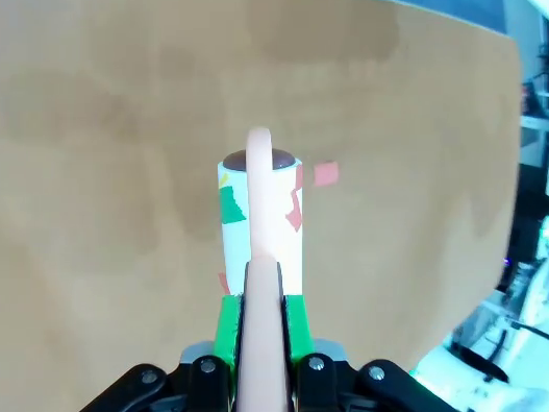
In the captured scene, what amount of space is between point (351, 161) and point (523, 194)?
180.5cm

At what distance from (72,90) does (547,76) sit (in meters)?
4.881

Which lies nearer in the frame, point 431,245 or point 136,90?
point 136,90

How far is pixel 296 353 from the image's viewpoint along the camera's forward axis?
0.110 m

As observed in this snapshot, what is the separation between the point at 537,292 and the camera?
1.648m

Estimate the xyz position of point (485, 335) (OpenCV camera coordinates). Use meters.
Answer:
(2.302, 1.372, 3.480)

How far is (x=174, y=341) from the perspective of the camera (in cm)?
29.9

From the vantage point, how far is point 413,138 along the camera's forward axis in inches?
17.45

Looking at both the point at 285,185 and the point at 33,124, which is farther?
the point at 33,124

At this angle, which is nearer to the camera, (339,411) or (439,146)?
(339,411)

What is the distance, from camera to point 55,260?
225mm

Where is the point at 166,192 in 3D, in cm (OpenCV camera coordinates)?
(-7.9, -1.0, 26.7)

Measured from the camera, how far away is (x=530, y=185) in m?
1.773

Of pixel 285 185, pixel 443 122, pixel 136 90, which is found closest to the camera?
pixel 285 185

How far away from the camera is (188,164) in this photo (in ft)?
0.894

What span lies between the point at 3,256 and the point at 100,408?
7.11 inches

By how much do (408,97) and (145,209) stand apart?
0.328 meters

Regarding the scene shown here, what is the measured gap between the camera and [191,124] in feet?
0.873

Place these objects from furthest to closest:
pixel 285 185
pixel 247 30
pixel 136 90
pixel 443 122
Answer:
pixel 443 122 > pixel 247 30 > pixel 136 90 > pixel 285 185

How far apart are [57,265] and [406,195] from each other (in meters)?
0.395

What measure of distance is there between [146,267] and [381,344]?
389 mm

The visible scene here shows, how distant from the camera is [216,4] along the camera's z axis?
0.831ft

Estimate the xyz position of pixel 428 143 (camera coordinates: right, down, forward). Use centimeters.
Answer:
(20.4, -8.3, 46.8)
